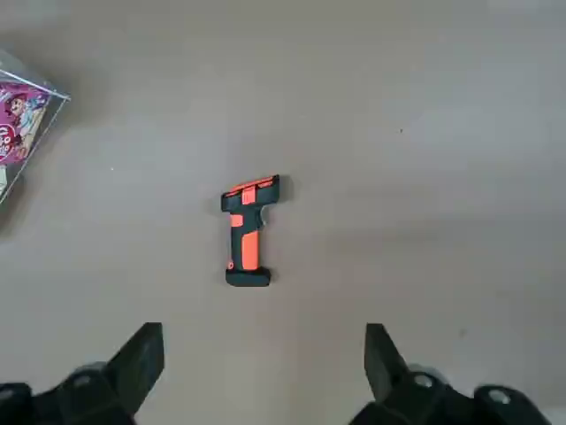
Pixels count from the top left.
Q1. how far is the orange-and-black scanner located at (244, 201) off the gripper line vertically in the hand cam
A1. up 2.5 cm

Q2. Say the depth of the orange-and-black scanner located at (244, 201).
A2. 55.7 cm

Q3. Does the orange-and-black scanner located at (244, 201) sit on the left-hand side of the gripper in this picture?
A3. yes

